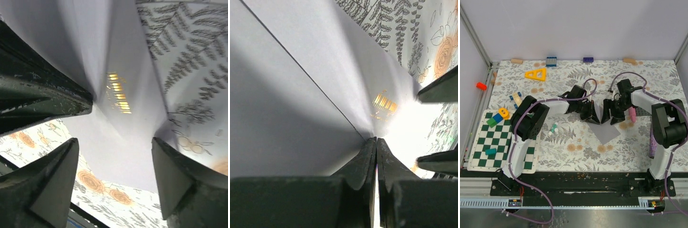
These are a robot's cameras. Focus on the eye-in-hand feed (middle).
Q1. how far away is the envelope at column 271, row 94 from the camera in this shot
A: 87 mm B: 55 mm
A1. A: 87 mm

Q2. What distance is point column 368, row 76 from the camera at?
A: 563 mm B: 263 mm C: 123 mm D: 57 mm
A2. C: 123 mm

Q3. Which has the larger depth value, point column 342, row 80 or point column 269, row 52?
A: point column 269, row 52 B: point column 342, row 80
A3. B: point column 342, row 80

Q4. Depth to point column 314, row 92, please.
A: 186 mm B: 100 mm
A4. B: 100 mm

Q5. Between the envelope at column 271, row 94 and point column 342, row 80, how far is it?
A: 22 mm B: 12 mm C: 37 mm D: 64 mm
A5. C: 37 mm

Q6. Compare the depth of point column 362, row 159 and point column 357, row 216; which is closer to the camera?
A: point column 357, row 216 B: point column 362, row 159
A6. A: point column 357, row 216

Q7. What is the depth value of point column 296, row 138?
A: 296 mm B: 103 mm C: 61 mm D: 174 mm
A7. B: 103 mm

